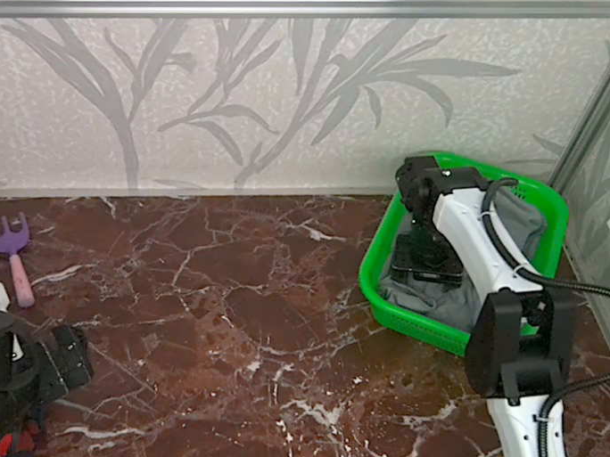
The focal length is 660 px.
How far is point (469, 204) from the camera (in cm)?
81.7
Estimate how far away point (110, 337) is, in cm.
104.7
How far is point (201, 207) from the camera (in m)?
1.242
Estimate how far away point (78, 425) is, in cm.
95.3
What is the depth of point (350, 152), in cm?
123.3
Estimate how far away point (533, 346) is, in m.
0.725
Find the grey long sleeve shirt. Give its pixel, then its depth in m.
(517, 215), 1.095 m
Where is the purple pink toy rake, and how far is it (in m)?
(11, 240), 1.170 m
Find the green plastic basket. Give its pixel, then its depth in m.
(557, 210), 1.100 m
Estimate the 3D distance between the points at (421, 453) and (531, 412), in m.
0.252
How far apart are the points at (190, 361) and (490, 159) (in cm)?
69.2
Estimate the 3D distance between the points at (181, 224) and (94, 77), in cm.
30.2
